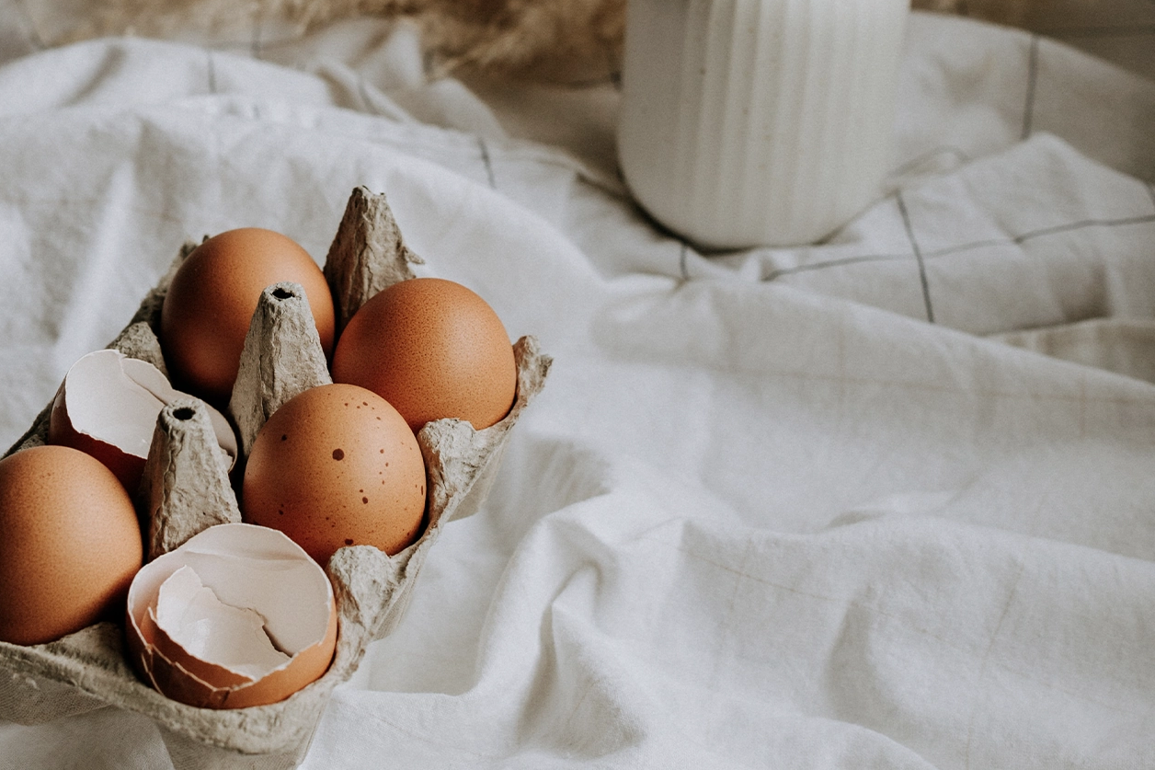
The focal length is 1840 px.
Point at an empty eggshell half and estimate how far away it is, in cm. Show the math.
Location: (231, 618)
Endpoints: (126, 629), (333, 607)
Span in pixels = √((333 − 126)² + (629 − 607)²) = 208 px
True span ≈ 4.4 cm
Depth = focal length × true span ÷ span in pixels = 1840 × 4.4 ÷ 208 = 38.9 cm
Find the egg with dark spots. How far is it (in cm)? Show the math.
Location: (336, 472)
Endpoints: (250, 454), (426, 493)
Span in pixels = √((426 − 250)² + (493 − 454)²) = 180 px
True span ≈ 3.9 cm
Depth = focal length × true span ÷ span in pixels = 1840 × 3.9 ÷ 180 = 39.9 cm
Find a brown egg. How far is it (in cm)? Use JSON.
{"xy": [42, 546], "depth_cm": 37.9}
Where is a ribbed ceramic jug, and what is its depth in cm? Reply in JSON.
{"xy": [762, 56], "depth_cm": 53.5}
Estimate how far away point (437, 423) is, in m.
0.419
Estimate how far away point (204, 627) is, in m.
0.388
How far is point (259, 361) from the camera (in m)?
0.419
